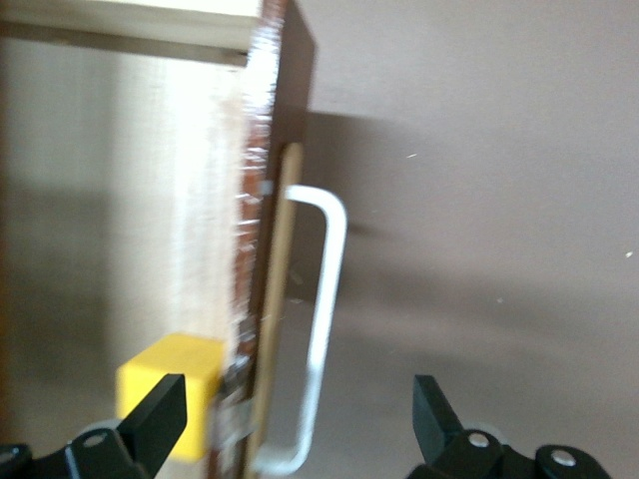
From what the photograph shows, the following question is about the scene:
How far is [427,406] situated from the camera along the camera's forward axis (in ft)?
0.411

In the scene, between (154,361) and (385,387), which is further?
(385,387)

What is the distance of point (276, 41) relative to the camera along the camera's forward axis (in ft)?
0.478

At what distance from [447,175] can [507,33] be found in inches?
4.49

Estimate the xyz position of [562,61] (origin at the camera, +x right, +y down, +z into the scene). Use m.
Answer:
(0.181, -0.138, 0.289)

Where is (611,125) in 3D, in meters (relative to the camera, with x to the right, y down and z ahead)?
(0.218, -0.089, 0.289)

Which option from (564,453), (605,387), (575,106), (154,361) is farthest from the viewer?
(605,387)

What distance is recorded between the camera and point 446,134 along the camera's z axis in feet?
1.030

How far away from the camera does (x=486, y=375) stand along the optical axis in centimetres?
34.0

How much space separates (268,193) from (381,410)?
0.931 feet

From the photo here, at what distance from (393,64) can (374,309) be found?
0.688ft

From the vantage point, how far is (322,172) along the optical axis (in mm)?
339

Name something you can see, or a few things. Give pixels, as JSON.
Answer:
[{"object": "handle", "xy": [322, 299]}, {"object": "block", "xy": [144, 383]}]

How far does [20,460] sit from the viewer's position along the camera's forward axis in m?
0.099

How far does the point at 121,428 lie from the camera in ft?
0.379

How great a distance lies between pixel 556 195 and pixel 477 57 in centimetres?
12.5

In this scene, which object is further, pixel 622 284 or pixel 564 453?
pixel 622 284

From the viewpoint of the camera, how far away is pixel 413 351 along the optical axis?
13.80 inches
